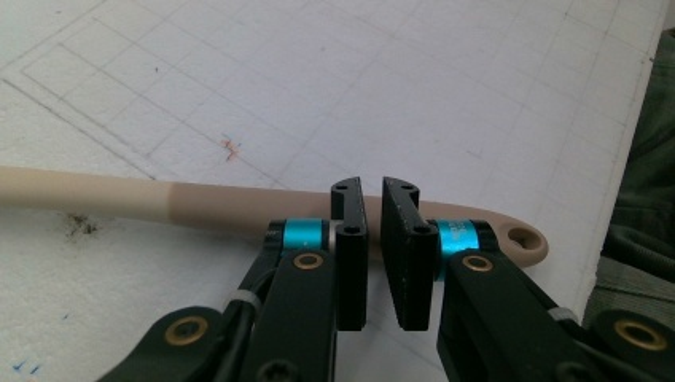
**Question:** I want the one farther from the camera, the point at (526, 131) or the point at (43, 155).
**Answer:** The point at (526, 131).

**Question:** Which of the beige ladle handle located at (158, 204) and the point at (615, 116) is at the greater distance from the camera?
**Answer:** The point at (615, 116).

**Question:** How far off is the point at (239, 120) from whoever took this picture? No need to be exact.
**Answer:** 146 mm.

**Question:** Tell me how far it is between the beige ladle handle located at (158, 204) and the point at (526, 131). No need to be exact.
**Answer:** 156 mm.

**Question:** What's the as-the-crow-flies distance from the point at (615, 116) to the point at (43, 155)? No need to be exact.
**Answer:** 252 mm.

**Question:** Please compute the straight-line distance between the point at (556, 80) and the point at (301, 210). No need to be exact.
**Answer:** 155 mm.

